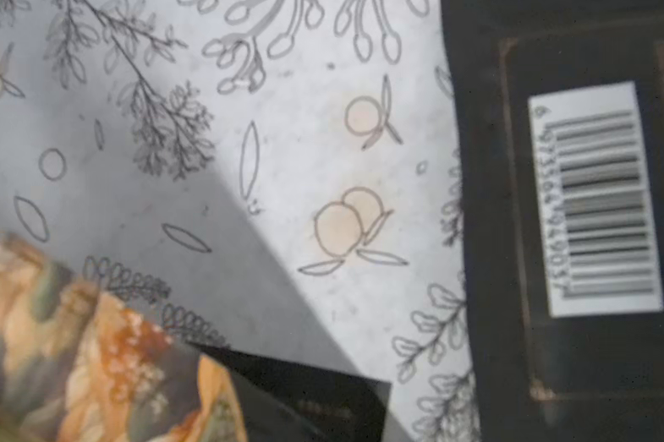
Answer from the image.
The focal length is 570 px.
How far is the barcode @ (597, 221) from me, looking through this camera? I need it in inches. 3.6 in
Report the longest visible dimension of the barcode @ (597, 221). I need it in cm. 3.6 cm
